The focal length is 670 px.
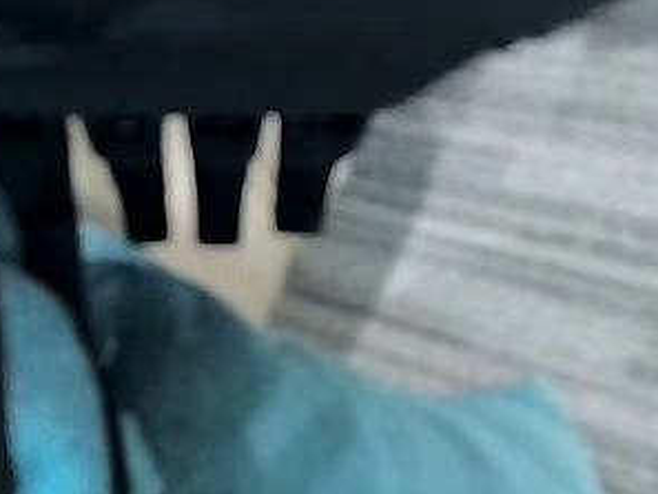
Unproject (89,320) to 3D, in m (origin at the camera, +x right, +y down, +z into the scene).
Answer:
(-0.050, 0.015, 0.133)

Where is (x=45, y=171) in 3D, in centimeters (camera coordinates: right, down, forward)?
(-4.9, -1.3, 11.0)

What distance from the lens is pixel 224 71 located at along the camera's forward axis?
67 millimetres

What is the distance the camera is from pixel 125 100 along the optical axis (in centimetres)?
7.4

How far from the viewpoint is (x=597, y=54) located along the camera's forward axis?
523mm

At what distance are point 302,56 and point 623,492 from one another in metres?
0.391

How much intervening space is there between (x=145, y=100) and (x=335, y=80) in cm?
2.1

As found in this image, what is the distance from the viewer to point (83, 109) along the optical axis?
0.075m

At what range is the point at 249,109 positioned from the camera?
0.080 metres

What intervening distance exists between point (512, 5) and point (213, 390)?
0.346ft

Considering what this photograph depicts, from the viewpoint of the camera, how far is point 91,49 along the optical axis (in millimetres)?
60

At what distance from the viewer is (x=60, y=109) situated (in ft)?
0.246

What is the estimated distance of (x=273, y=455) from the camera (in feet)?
0.473

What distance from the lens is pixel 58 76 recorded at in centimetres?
6.6

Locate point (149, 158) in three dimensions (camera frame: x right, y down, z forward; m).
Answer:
(-0.033, -0.016, 0.118)
